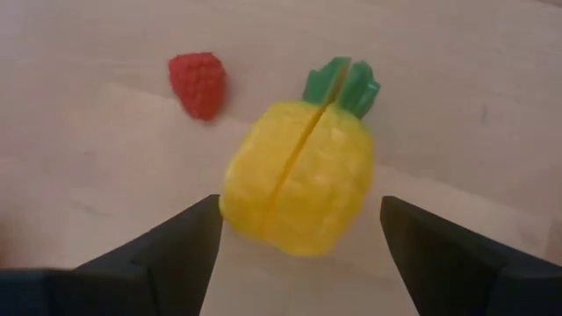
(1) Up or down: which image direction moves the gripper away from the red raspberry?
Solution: down
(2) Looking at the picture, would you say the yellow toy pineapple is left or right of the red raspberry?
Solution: right
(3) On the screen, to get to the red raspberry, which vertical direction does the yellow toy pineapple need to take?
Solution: up
